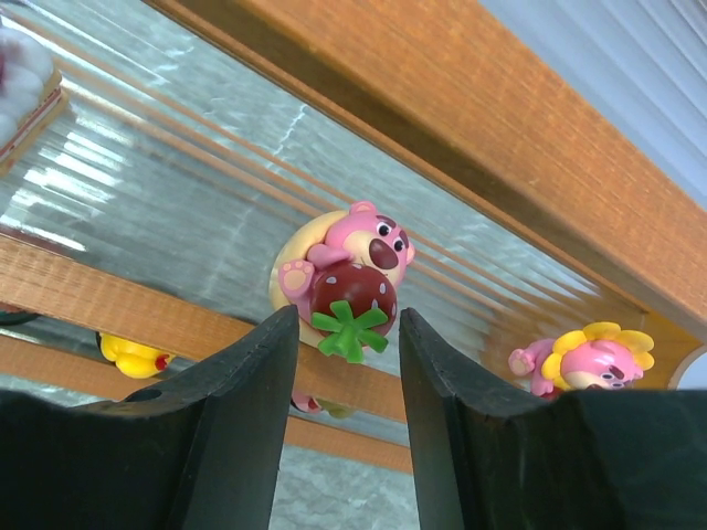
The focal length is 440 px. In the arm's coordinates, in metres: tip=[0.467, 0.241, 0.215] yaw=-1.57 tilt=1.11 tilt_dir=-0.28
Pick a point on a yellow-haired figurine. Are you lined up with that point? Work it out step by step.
Yellow-haired figurine: pixel (138, 361)
Where the gripper would land if lowered vertically: (346, 316)
Error right in the image ~ -0.058 m
Error up in the image ~ -0.021 m
Image right, in the arm's axes = (cos(yaw), sin(yaw)) = (cos(-1.57), sin(-1.57)) = (0.001, -1.000)
Image up, in the arm's axes = (-sin(yaw), cos(yaw)) = (1.000, 0.001)
Move = error right * image right + error up * image up = -0.058 * (0.001, -1.000) + (-0.021) * (1.000, 0.001) = (-0.021, 0.058) m
Goal = tip + move = (0.467, 0.241) + (-0.021, 0.058) = (0.446, 0.299) m
Length of the move = sqrt((-0.021)**2 + 0.058**2) = 0.062 m
Lined up (within 0.02 m)? 0.062 >= 0.02, so no
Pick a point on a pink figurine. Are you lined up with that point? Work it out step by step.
Pink figurine: pixel (600, 356)
Where the gripper would land if lowered vertically: (346, 316)
Error right in the image ~ 0.142 m
Error up in the image ~ -0.016 m
Image right, in the arm's axes = (cos(yaw), sin(yaw)) = (cos(-1.57), sin(-1.57)) = (0.001, -1.000)
Image up, in the arm's axes = (-sin(yaw), cos(yaw)) = (1.000, 0.001)
Move = error right * image right + error up * image up = 0.142 * (0.001, -1.000) + (-0.016) * (1.000, 0.001) = (-0.016, -0.142) m
Goal = tip + move = (0.467, 0.241) + (-0.016, -0.142) = (0.451, 0.099) m
Length of the move = sqrt((-0.016)**2 + (-0.142)**2) = 0.143 m
Lined up (within 0.02 m)? 0.143 >= 0.02, so no
